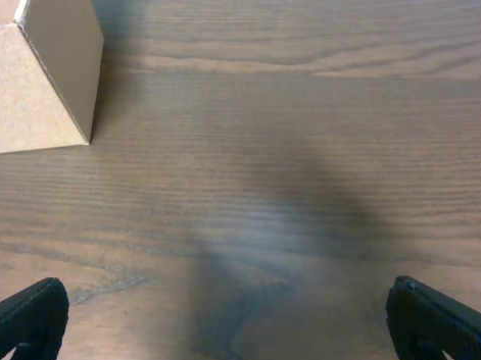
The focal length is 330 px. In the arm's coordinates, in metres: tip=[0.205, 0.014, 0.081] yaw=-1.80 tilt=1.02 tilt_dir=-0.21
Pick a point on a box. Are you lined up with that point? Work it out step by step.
Box: pixel (0, 72)
Going straight down, the gripper lands at: (229, 349)
Gap right in the picture ≈ -0.129 m
Gap up in the picture ≈ 0.132 m
Picture right, in the arm's axes = (cos(yaw), sin(yaw)) = (cos(-1.80), sin(-1.80)) = (-0.227, -0.974)
Picture up, in the arm's axes = (-sin(yaw), cos(yaw)) = (0.974, -0.227)
Move = gap right × picture right + gap up × picture up = -0.129 × (-0.227, -0.974) + 0.132 × (0.974, -0.227) = (0.158, 0.096) m
Target = tip + move = (0.205, 0.014) + (0.158, 0.096) = (0.363, 0.110) m
Length of the move = √(0.158² + 0.096²) = 0.185 m
Lined up (within 0.02 m)? 0.185 ≥ 0.02, so no
